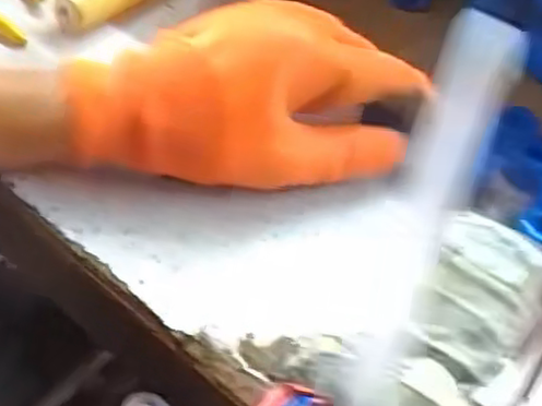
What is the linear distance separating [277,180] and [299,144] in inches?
0.84

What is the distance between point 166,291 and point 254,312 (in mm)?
40

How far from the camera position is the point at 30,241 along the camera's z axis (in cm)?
35.5

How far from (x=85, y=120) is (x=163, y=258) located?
74 mm

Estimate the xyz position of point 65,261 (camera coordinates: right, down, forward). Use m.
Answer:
(-0.100, 0.029, 0.342)

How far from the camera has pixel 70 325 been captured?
0.670 meters

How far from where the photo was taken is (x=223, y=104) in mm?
320

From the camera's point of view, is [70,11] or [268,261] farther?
[70,11]

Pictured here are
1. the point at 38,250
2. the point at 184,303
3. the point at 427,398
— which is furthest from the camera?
the point at 38,250

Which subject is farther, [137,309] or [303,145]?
[303,145]

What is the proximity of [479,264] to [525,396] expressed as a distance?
0.314 ft

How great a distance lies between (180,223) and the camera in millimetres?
354

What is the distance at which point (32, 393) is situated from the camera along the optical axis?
2.180 ft

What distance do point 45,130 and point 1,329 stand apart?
410 mm

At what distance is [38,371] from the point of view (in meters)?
0.664

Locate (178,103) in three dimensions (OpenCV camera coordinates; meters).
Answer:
(-0.042, -0.046, 0.325)

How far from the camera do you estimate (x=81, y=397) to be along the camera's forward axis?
0.738 metres

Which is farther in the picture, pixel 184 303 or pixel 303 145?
pixel 303 145

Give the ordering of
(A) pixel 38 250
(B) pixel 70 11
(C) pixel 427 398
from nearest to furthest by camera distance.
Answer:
(C) pixel 427 398 → (A) pixel 38 250 → (B) pixel 70 11

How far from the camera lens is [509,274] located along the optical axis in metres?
0.250

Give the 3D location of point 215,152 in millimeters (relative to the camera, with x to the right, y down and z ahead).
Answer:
(-26, -23, 332)

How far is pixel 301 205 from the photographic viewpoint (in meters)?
0.375

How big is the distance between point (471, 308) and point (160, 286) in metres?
0.138
